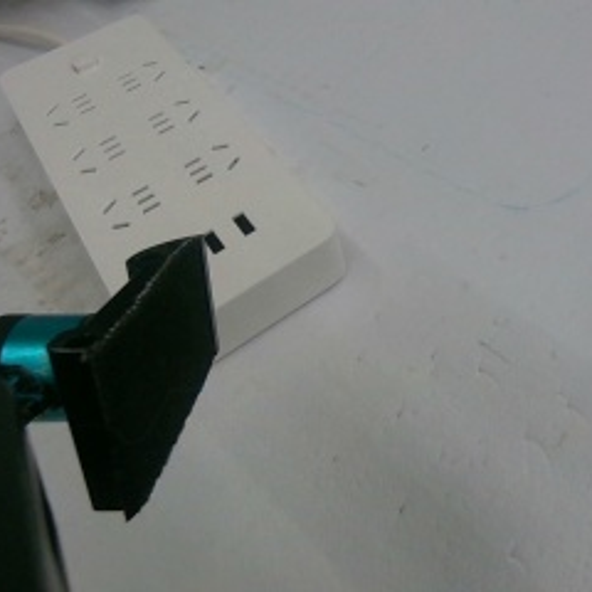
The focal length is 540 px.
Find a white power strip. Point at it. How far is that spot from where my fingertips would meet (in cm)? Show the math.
Where the fingertips would meet: at (414, 326), depth ≈ 11.2 cm
White power strip: at (164, 171), depth ≈ 23.5 cm
Ahead = object depth − fingertip depth = 23.5 − 11.2 = 12.3 cm
Right of the fingertips ≈ -10.0 cm
Down from the fingertips ≈ -6.1 cm
Total distance = √(ahead² + right² + down²) = √(12.3² + (-10.0)² + (-6.1)²) = 17.0 cm
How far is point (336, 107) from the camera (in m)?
0.293
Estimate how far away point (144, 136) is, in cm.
24.9
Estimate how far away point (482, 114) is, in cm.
27.9
